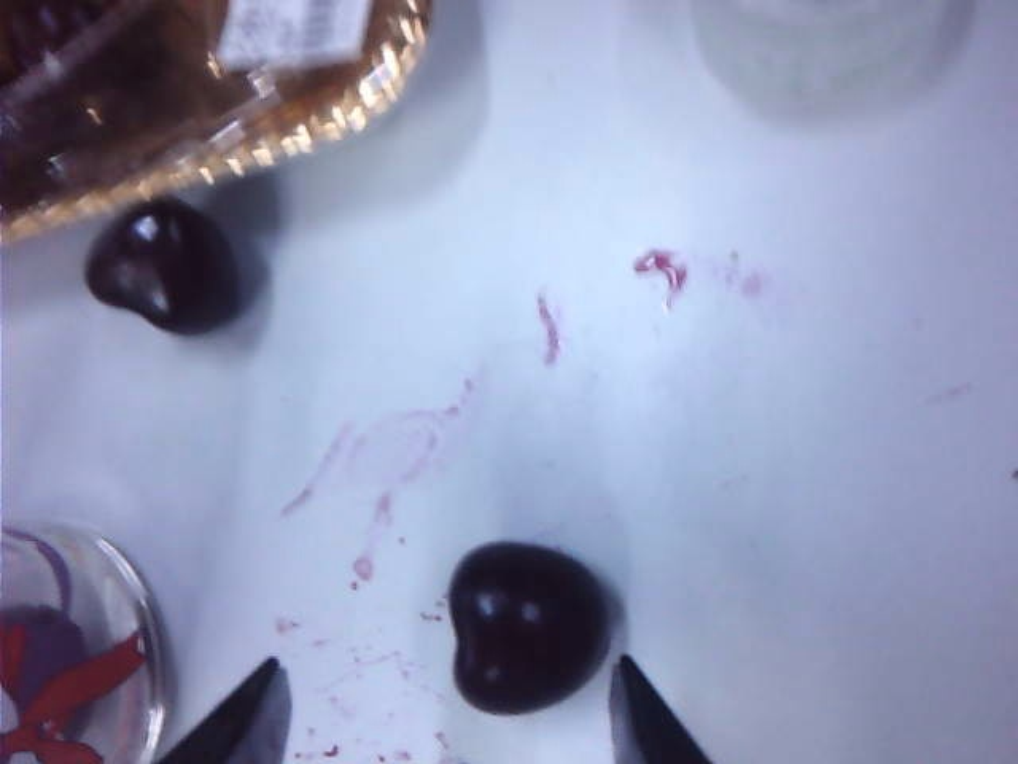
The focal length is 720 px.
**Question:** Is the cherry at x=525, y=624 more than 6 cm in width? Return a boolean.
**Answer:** False

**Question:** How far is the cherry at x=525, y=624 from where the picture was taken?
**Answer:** About 11.7 cm.

